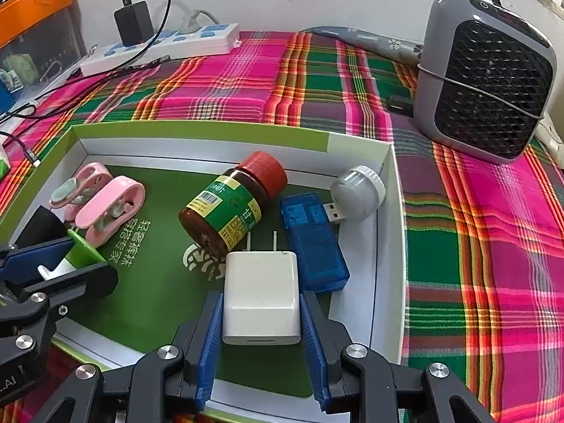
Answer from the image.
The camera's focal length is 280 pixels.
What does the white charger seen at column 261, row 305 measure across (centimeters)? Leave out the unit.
3.1
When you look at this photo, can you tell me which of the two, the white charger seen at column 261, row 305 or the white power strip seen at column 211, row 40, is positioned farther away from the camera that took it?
white power strip
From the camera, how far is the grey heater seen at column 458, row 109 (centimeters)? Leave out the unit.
15.3
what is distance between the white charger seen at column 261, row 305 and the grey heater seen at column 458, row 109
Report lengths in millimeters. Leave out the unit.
193
